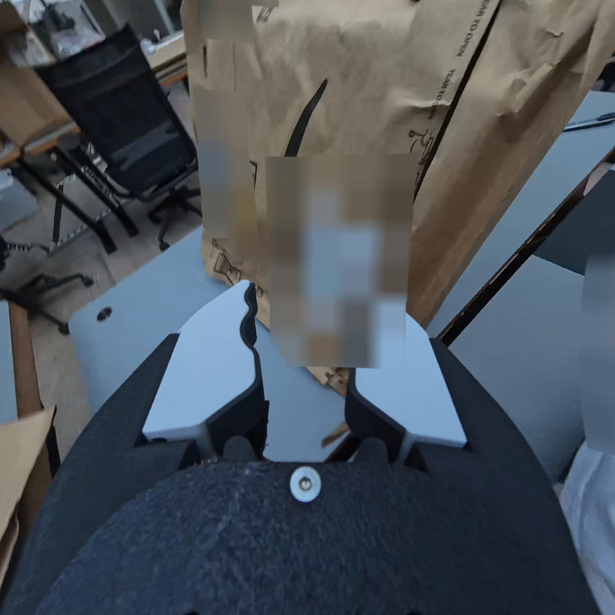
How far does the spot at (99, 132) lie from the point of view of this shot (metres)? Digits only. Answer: 1.287
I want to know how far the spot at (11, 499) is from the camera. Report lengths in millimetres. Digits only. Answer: 251
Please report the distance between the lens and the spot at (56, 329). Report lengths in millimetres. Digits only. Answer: 1722
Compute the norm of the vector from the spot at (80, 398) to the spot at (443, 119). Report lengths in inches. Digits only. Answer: 74.5
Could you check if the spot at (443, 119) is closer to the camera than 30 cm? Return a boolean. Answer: True
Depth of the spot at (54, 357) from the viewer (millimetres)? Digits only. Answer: 1587
